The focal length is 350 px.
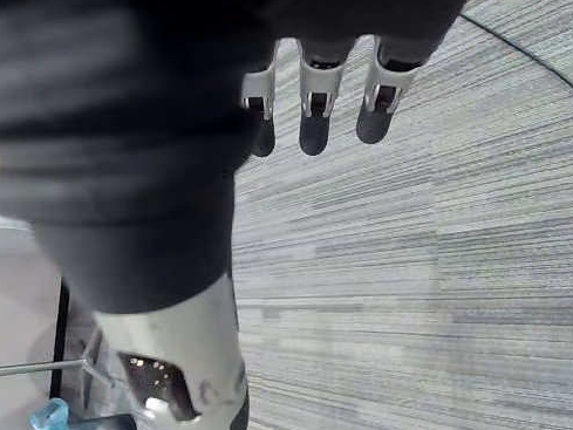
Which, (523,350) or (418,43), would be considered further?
(523,350)

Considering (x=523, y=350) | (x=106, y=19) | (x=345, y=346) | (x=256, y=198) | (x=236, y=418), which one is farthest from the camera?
(x=256, y=198)

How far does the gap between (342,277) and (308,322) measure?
0.140 metres

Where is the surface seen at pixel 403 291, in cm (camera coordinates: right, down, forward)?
(21.7, 14.1, 66.4)

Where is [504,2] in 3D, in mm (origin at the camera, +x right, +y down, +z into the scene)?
(366, -357, 631)

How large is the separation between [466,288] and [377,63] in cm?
57.1

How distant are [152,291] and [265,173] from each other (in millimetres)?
971

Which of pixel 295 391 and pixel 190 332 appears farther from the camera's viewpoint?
pixel 295 391

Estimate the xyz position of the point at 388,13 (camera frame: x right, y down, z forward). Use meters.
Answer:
(0.017, -0.034, 0.063)

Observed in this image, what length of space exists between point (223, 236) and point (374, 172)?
0.729m

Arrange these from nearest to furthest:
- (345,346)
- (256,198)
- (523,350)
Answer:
(523,350)
(345,346)
(256,198)

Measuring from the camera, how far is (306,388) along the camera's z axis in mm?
774

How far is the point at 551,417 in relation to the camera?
0.489m

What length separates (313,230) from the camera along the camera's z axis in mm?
845

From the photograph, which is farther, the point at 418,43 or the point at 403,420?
the point at 403,420

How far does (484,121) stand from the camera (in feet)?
2.041

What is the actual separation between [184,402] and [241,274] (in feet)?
3.128

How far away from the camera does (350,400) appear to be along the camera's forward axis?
696 millimetres

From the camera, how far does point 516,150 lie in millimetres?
582

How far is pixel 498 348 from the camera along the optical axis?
0.547 m

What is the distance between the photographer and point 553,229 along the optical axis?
1.744ft

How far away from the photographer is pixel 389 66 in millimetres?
110

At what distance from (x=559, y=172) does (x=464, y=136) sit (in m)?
0.154
